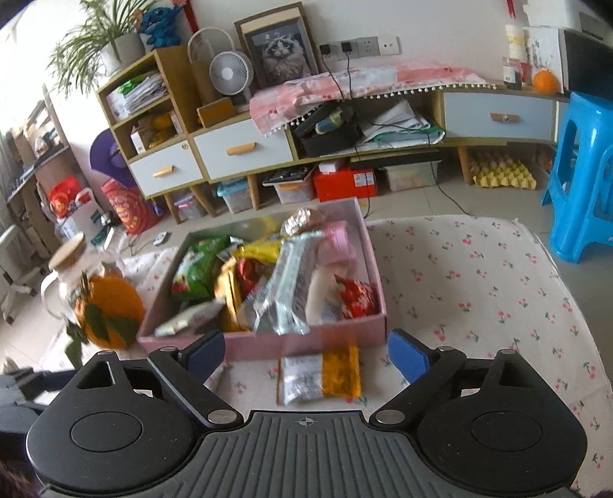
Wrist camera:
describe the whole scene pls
A black two-fingered gripper is over a table with a light floral cloth, facing a pinkish box full of wrapped snacks, with one more packet lying in front of it. An orange with green leaves and a glass jug are on the left. Behind the table are low cabinets with drawers, a fan, a framed picture and a blue plastic stool.
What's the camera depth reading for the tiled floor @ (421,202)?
~94.5 centimeters
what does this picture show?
A robot gripper in front of a box of packaged snacks on a cloth-covered table in a cluttered room.
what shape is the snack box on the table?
It's rectangular.
